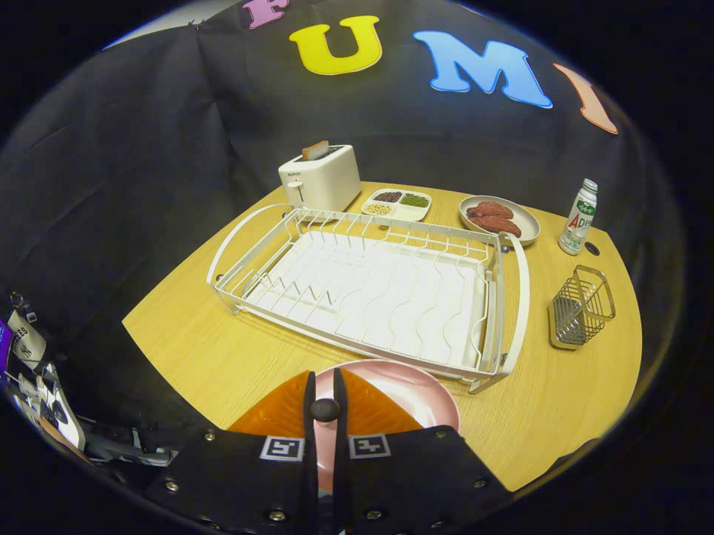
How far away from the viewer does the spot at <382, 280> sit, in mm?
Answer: 381 millimetres
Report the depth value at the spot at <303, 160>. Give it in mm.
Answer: 510 millimetres
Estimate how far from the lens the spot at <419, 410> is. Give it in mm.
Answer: 210 millimetres
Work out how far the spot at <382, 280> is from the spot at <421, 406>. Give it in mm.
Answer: 223 millimetres
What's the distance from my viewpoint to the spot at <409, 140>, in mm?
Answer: 601 millimetres
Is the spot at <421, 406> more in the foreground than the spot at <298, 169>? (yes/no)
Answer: Yes
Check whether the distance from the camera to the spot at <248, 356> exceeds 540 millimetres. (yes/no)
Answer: No
